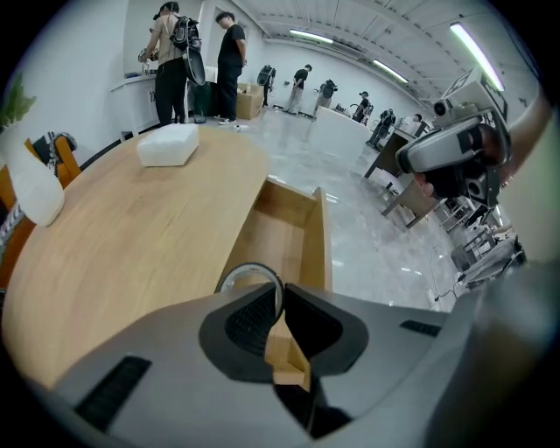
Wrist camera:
Question: Which one is farther, camera-wise: the spot at (x=184, y=227) or the open wooden drawer near (x=281, y=235)?
Answer: The open wooden drawer near (x=281, y=235)

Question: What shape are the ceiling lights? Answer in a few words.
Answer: Long, straight strips

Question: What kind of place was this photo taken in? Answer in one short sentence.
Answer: It was taken in a large, bright indoor workspace with white walls and a shiny floor.

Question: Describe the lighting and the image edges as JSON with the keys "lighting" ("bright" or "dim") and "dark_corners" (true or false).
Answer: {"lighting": "bright", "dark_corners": true}

